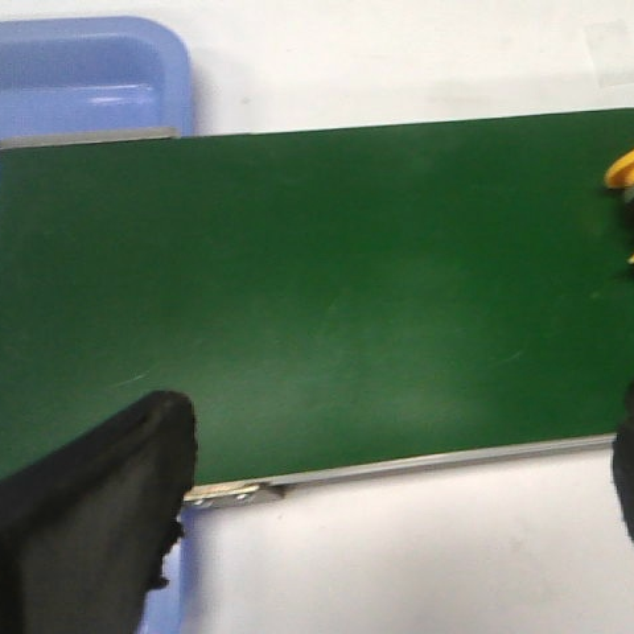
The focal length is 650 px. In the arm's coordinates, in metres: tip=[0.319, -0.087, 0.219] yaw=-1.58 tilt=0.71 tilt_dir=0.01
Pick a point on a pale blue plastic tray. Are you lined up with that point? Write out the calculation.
Pale blue plastic tray: pixel (83, 73)
Spot straight below the gripper: (404, 510)
Offset right in the picture ≈ -0.183 m
Offset up in the picture ≈ 0.222 m
Picture right, in the arm's axes = (cos(yaw), sin(yaw)) = (cos(-1.58), sin(-1.58)) = (-0.009, -1.000)
Picture up, in the arm's axes = (-sin(yaw), cos(yaw)) = (1.000, -0.009)
Move = offset right * picture right + offset up * picture up = -0.183 * (-0.009, -1.000) + 0.222 * (1.000, -0.009) = (0.224, 0.181) m
Target = tip + move = (0.319, -0.087) + (0.224, 0.181) = (0.543, 0.094) m
Length of the move = sqrt(0.224^2 + 0.181^2) = 0.288 m
Lined up (within 0.02 m)? 0.288 >= 0.02, so no
